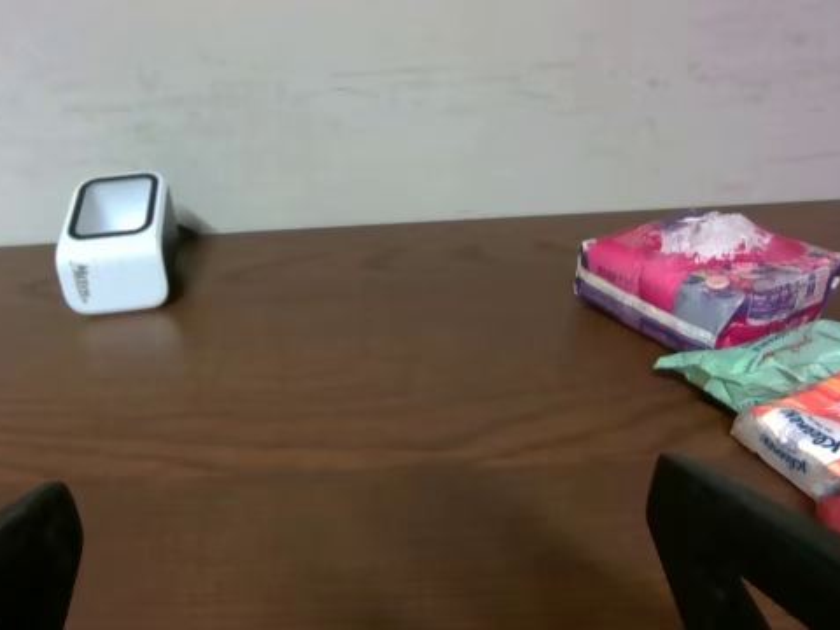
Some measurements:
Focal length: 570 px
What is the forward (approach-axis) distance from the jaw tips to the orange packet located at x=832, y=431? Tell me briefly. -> 160 mm in the pointing direction.
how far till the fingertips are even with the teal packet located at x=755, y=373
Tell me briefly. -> Close to 207 mm.
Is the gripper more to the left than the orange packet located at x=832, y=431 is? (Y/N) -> Y
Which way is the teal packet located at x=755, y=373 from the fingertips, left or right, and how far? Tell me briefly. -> Probably 232 mm right.
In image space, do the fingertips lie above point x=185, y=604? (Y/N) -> Y.
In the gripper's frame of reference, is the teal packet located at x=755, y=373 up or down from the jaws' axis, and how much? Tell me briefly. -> Move the gripper 94 mm down.
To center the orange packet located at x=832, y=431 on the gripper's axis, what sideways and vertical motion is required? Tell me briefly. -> Move 241 mm right and 99 mm down.
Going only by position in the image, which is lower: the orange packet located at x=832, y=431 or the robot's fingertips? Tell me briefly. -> In the image, the robot's fingertips appear lower than the orange packet located at x=832, y=431.
